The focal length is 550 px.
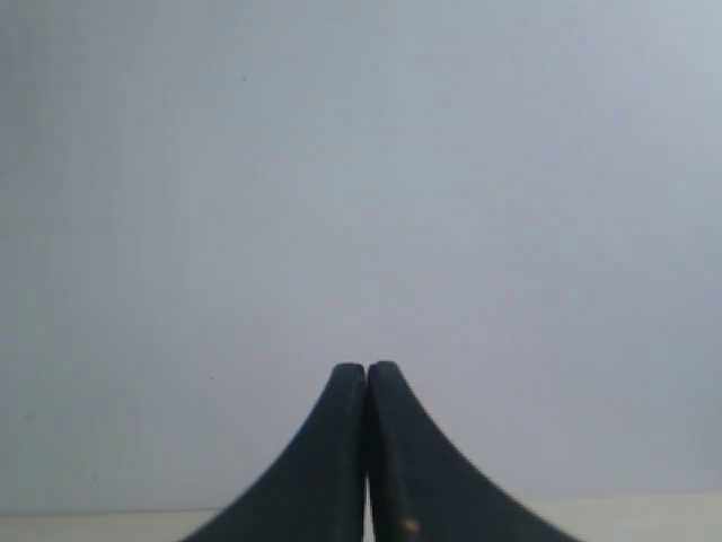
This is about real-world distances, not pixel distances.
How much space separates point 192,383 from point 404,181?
370 mm

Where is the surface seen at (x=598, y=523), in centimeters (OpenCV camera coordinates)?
(27.1, 31.0, 63.7)

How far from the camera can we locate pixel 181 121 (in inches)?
27.49

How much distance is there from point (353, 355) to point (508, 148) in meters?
0.316

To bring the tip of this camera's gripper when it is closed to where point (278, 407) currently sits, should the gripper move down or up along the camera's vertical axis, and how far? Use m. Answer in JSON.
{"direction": "down", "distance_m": 0.165}

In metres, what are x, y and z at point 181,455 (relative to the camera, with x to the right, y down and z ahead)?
(-0.227, 0.262, 0.714)

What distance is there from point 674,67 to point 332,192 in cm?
42.7

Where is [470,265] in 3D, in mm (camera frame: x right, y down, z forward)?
(137, 20, 683)

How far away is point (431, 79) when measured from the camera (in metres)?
0.676

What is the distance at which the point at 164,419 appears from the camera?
2.343 ft

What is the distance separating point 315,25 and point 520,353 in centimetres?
47.3

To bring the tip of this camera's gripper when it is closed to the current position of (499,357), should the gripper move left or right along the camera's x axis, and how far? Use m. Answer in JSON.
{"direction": "right", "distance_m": 0.170}

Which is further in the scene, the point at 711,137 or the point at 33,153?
the point at 33,153

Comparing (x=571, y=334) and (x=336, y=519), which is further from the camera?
(x=571, y=334)

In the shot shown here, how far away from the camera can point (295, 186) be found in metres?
0.693

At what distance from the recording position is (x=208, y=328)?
0.707 meters

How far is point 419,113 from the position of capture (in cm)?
67.9

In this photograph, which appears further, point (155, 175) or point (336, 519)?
point (155, 175)

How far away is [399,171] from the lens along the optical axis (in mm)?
684

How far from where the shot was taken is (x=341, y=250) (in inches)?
27.26

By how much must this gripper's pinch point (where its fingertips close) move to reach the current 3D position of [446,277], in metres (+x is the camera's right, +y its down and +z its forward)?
(0.106, 0.000, 0.565)

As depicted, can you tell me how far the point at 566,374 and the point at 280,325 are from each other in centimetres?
35.7

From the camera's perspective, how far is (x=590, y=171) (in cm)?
66.8

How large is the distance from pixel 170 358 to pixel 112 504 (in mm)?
204

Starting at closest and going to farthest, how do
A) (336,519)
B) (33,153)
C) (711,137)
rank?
(336,519)
(711,137)
(33,153)

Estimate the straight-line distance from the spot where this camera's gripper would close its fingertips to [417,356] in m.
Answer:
0.584

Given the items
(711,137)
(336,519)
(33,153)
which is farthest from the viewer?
(33,153)
